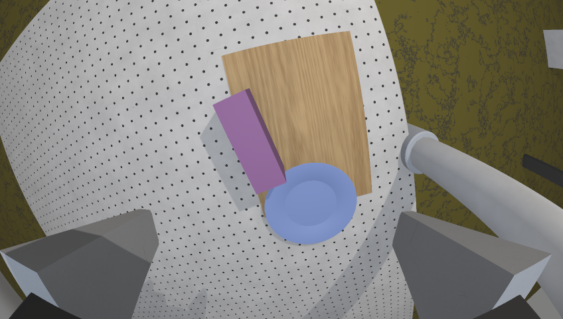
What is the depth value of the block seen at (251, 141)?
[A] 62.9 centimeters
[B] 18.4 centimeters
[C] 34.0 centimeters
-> C
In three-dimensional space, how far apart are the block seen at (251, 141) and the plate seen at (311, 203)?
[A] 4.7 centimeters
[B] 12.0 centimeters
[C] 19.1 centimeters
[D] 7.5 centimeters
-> C
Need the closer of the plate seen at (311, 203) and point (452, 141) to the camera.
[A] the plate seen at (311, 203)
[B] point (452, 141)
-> A
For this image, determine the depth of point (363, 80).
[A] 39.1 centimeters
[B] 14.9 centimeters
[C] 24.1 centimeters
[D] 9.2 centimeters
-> A
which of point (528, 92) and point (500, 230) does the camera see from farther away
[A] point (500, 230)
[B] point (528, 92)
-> B
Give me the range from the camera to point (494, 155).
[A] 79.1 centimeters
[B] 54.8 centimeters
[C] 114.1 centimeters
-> C
